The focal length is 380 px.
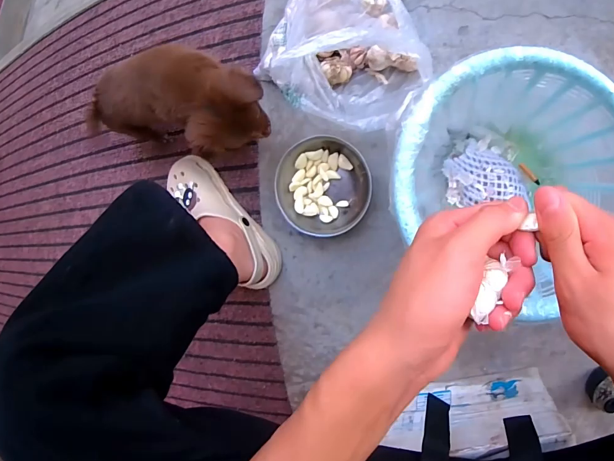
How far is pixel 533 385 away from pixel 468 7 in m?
0.594

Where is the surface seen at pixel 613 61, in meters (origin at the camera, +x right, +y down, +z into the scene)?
(0.449, -0.276, 0.404)

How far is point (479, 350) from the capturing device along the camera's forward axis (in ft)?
1.721

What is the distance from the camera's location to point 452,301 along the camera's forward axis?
0.578 feet

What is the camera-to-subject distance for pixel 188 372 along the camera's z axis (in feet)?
2.330

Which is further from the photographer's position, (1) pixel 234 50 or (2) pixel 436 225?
(1) pixel 234 50

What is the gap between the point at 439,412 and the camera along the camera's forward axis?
1.227 feet

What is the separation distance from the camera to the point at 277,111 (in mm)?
590

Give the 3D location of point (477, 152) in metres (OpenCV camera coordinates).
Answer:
(0.203, -0.097, 0.424)

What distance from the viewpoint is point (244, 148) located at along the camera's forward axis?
612mm

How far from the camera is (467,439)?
0.391 meters

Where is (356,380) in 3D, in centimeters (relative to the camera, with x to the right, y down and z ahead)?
(2.3, 7.8, 18.8)

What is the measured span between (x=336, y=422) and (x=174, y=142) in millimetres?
598

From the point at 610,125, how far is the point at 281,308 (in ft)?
1.765

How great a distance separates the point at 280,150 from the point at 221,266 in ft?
0.688

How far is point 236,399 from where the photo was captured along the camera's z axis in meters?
0.698

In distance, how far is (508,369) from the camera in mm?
515

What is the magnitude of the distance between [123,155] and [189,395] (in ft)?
1.613

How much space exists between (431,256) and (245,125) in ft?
1.102
